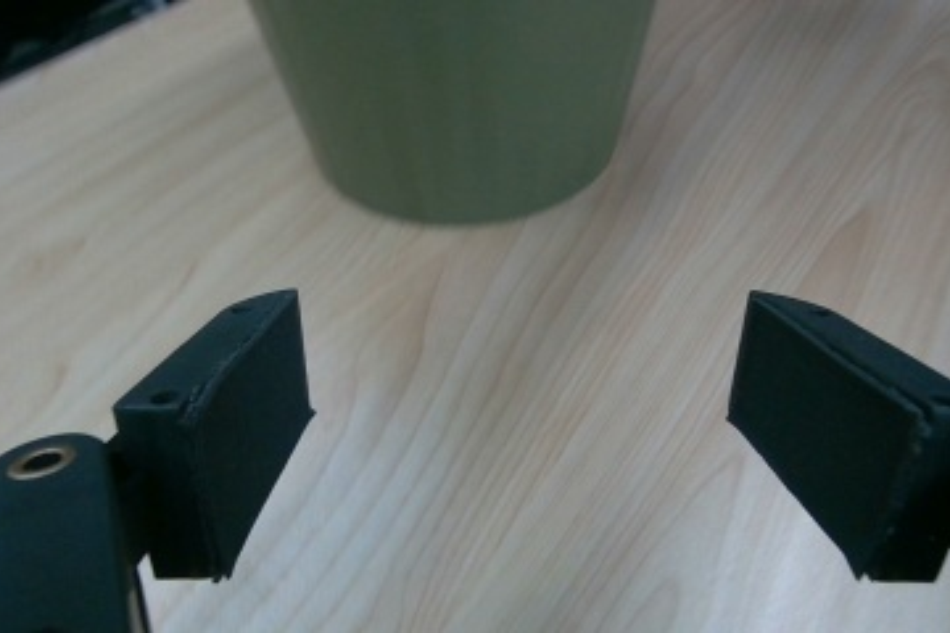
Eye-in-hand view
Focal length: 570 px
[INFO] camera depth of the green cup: 21.7 cm
